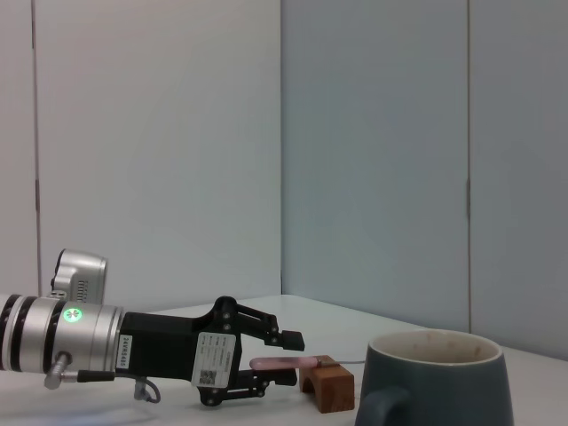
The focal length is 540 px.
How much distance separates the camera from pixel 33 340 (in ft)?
1.290

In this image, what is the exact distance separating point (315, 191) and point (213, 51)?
0.295 meters

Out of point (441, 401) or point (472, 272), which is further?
point (472, 272)

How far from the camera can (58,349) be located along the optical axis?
0.398 metres

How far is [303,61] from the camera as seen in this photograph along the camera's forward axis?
94.4 cm

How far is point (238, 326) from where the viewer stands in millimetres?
426

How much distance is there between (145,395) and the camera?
0.471m

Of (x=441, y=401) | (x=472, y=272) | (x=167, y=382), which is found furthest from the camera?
(x=472, y=272)

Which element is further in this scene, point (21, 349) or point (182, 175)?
point (182, 175)

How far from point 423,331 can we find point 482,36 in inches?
18.61

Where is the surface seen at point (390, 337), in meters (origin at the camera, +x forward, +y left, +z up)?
(0.315, -0.059, -0.072)

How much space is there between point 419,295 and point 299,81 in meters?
0.433

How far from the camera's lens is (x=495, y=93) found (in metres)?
0.651

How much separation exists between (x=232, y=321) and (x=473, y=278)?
0.381m

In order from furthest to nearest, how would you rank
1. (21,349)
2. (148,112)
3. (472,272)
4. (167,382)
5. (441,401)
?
1. (148,112)
2. (472,272)
3. (167,382)
4. (21,349)
5. (441,401)

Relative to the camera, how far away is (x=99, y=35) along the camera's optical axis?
0.811m

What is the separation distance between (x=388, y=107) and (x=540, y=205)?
0.880 feet

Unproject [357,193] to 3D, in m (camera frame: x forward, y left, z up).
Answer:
(0.848, -0.106, 0.034)

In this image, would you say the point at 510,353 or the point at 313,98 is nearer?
the point at 510,353

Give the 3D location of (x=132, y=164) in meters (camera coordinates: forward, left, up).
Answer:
(0.843, 0.246, 0.078)

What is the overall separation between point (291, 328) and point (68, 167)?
1.309 ft

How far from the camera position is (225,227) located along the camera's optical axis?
3.081ft

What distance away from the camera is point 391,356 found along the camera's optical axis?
0.270 m
